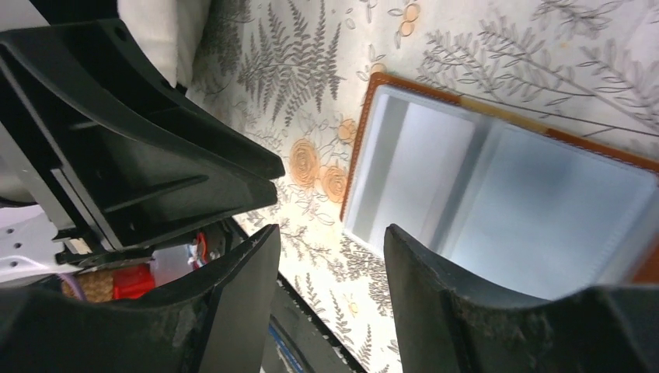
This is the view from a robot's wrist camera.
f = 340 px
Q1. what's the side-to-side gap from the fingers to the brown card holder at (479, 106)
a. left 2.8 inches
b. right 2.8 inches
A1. b.

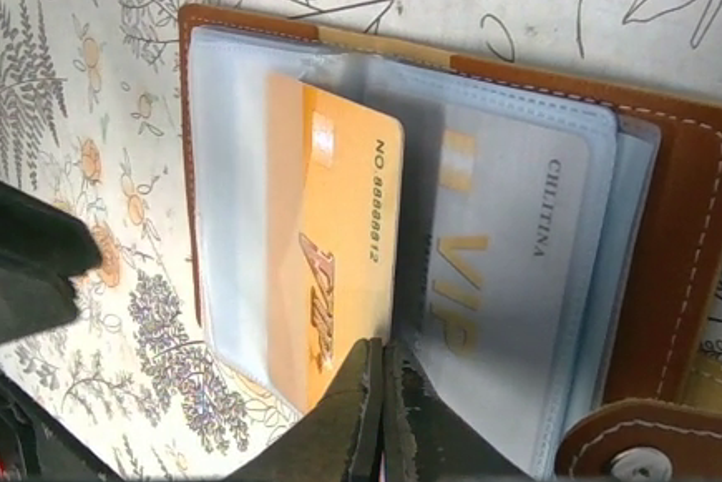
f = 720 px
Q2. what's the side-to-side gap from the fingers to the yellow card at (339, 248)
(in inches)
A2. Left 0.4 inches

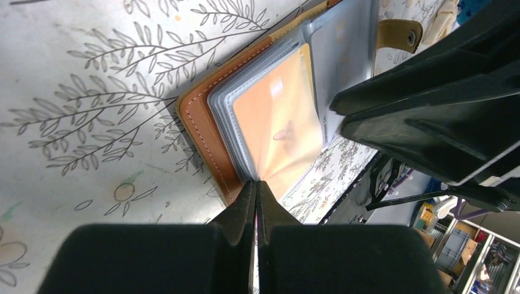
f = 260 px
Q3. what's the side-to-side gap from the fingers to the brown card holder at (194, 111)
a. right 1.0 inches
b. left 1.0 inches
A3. b.

